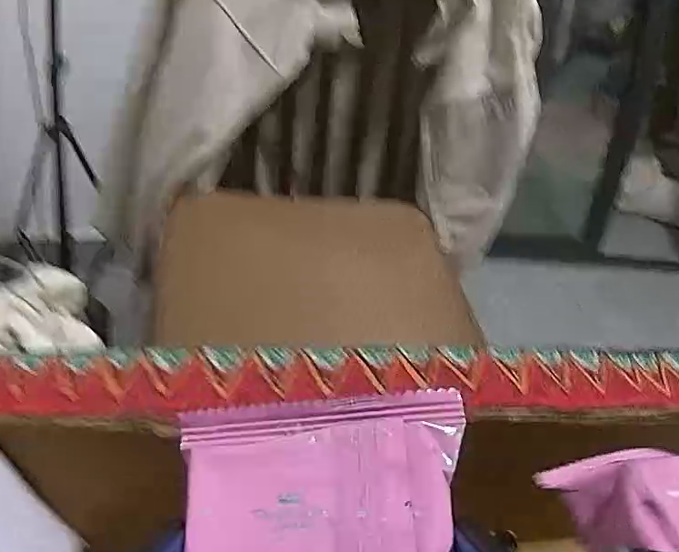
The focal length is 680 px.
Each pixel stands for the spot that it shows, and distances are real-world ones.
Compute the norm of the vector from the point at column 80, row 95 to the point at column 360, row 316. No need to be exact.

1000 millimetres

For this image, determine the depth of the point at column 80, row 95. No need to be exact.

Estimated at 1413 millimetres.

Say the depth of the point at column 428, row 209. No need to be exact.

I'd estimate 984 millimetres.

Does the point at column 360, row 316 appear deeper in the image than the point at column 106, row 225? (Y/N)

N.

